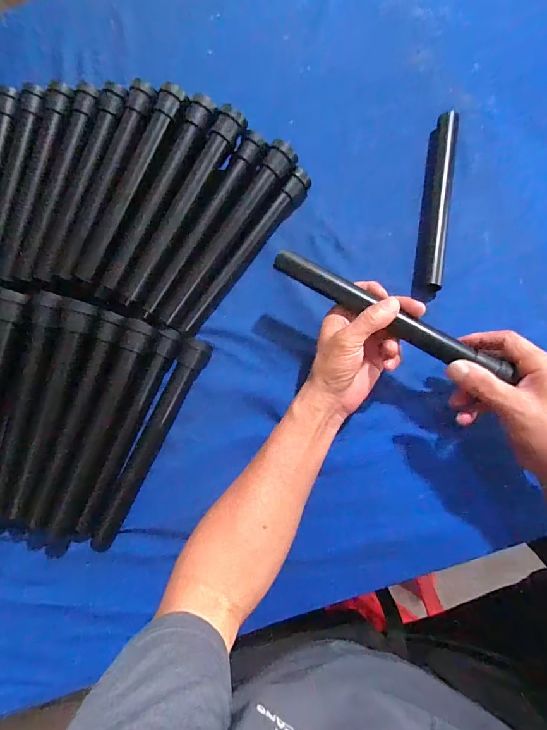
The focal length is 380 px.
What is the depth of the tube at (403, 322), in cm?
37.0
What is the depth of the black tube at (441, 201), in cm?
44.5
